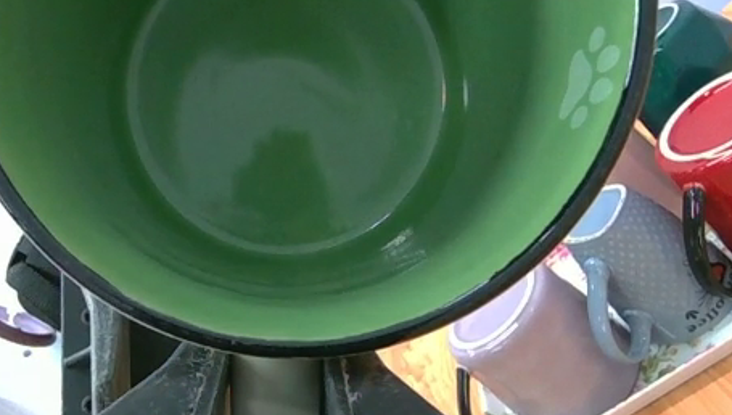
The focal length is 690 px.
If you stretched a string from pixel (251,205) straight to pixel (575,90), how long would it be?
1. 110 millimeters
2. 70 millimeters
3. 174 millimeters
2

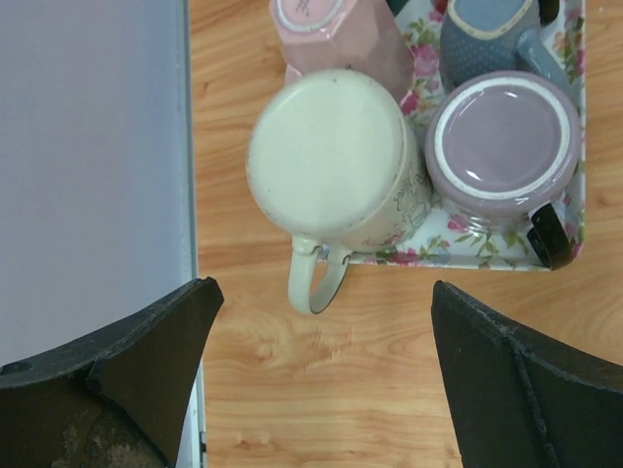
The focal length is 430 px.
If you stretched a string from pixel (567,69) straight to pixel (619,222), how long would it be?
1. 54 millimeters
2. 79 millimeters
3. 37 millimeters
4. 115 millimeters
4

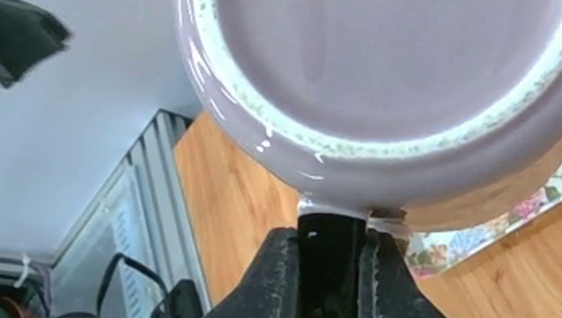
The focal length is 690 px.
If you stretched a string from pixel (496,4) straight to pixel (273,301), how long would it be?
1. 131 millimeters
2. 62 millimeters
2

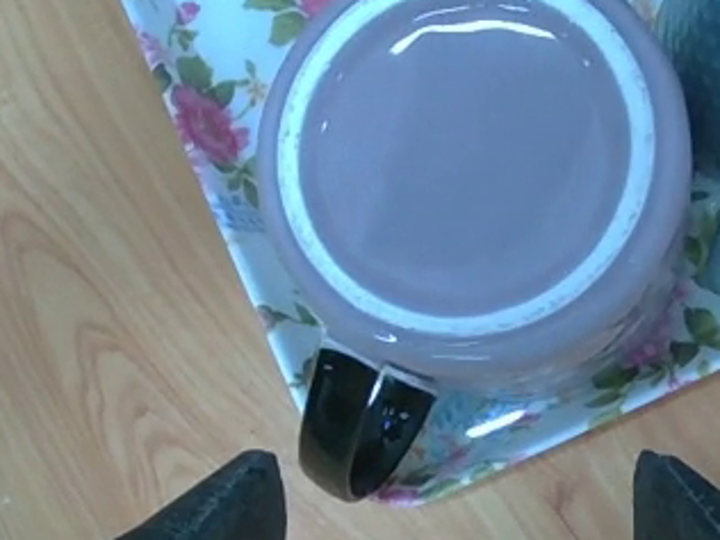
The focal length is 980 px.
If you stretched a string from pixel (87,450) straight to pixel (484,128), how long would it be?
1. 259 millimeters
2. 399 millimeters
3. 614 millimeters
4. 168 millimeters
4

